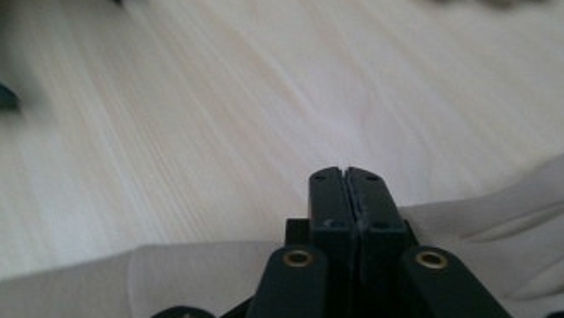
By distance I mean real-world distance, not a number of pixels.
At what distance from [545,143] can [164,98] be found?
174mm

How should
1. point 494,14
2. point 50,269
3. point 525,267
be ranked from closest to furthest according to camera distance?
point 525,267 → point 50,269 → point 494,14

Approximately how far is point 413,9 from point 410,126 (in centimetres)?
7.5

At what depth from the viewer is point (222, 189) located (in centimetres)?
15.6

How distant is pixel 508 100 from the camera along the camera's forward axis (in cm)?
16.6

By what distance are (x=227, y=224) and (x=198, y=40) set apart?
0.10 metres

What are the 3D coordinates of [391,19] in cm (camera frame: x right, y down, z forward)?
(5.8, -7.3, 19.5)

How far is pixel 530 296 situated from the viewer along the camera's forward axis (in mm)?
108

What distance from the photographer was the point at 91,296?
12.4 cm

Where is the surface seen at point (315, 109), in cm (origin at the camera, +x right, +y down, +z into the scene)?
(1.6, -2.3, 17.2)

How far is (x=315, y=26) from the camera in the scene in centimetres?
19.6

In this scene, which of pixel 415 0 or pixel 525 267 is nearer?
pixel 525 267

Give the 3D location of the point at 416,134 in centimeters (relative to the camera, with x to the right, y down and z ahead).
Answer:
(5.9, -1.1, 16.1)

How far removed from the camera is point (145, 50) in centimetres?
19.9

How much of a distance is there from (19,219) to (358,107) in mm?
151

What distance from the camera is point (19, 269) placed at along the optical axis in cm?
14.7

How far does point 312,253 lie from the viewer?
7.5 cm

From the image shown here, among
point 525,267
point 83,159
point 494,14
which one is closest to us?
point 525,267

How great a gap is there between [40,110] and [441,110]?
18.8 centimetres

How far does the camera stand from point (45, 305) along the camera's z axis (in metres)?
0.12

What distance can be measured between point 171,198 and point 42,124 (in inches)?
3.06

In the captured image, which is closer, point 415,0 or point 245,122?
point 245,122

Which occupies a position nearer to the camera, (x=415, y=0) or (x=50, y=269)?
(x=50, y=269)
